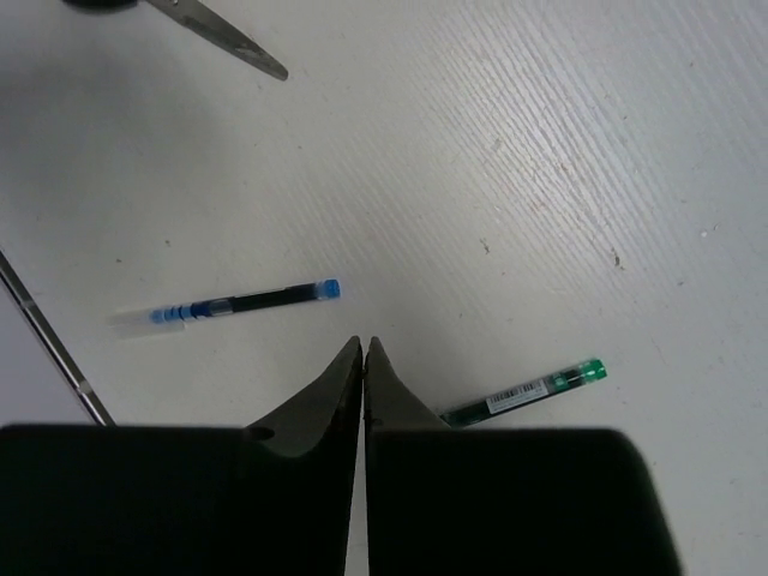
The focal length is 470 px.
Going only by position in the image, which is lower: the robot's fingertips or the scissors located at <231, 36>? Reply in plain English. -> In the image, the robot's fingertips appear lower than the scissors located at <231, 36>.
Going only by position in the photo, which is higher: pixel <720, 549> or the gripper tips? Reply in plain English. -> In the photo, the gripper tips appear higher than pixel <720, 549>.
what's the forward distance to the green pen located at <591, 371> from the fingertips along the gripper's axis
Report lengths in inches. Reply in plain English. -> Moving straight along its axis, the tool tip reaches the level of the green pen located at <591, 371> after 1.3 inches.
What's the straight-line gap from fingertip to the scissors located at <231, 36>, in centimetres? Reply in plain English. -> The scissors located at <231, 36> lies roughly 19.3 centimetres from the fingertips.
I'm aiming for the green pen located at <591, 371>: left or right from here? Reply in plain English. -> The lateral correction needed for the green pen located at <591, 371> is to the right.
